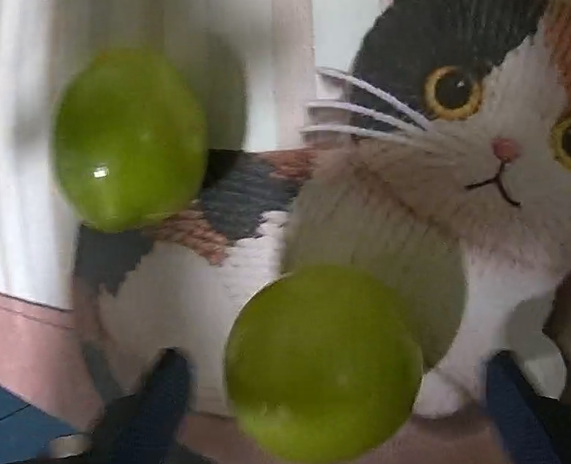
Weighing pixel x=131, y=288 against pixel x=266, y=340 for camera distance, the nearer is pixel x=266, y=340.
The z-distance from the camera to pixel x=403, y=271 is 134 mm.
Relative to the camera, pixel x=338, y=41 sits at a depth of 132 mm.
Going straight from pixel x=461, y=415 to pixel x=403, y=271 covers 53 mm.
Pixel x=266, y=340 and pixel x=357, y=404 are 25 mm apart.
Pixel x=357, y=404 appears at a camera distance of 92 mm.
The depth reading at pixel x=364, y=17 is 126 mm.
